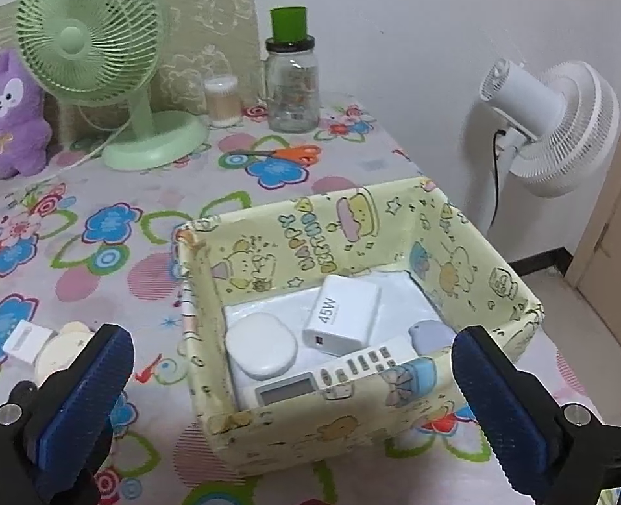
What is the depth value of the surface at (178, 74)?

It's about 612 millimetres away.

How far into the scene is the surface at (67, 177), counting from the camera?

That's 521 millimetres.

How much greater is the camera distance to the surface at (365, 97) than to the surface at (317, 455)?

That's about 513 millimetres.

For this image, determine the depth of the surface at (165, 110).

Roughly 647 millimetres.

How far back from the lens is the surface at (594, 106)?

529 millimetres from the camera.

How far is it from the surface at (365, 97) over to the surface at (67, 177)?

Around 553 millimetres, point to point.

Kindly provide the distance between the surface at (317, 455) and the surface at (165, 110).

I'd say 629 millimetres.

